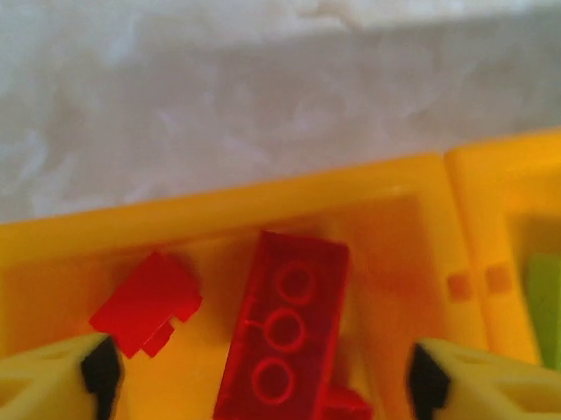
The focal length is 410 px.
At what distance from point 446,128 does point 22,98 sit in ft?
0.627

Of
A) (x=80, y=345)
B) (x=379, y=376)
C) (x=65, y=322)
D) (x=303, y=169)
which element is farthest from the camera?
(x=303, y=169)

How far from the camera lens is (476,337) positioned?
0.099 metres

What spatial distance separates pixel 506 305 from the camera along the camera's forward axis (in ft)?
0.330

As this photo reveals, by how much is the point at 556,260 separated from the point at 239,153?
13.7 cm

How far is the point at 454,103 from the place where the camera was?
0.193 meters

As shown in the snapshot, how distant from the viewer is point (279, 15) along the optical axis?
18.7 cm

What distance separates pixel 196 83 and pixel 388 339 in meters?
0.131

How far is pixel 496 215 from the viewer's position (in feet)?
0.339

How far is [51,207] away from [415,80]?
173 millimetres

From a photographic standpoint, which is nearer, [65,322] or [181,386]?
[65,322]

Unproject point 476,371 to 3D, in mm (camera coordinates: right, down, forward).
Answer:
(36, 29, 75)

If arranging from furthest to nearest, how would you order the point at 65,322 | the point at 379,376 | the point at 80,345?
the point at 379,376
the point at 65,322
the point at 80,345

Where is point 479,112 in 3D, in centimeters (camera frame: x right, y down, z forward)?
(9.3, -4.6, 19.4)

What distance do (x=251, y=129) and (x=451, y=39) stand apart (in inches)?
4.21

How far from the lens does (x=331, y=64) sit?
18.8 cm

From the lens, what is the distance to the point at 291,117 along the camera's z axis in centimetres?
18.2

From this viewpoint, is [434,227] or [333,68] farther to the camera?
[333,68]

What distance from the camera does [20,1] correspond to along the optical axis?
17.3 centimetres

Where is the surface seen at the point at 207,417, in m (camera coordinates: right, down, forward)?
(-0.030, 0.084, 0.161)

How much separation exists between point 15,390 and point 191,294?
0.072 m

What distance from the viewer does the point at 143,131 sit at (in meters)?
0.174

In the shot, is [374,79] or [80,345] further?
[374,79]
